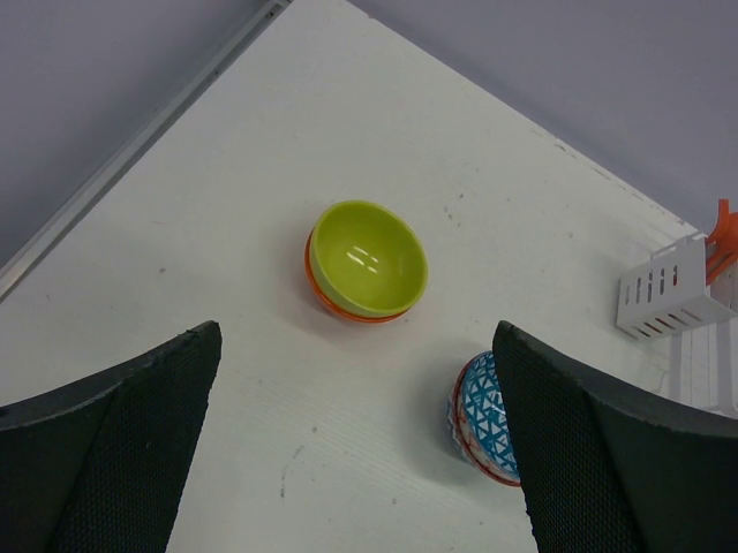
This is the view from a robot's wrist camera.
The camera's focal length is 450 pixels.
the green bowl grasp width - 4.3 inches
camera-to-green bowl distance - 17.2 inches
